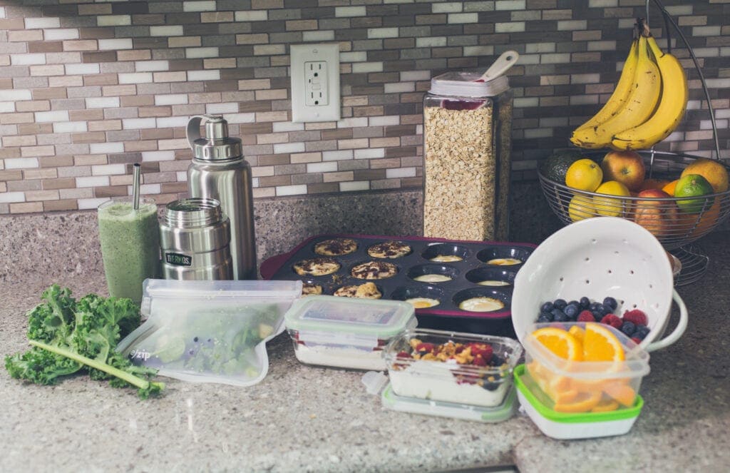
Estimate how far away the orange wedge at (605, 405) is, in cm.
88.8
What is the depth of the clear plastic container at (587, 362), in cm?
88.5
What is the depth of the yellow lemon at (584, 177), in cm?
131.9
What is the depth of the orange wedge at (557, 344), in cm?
94.2
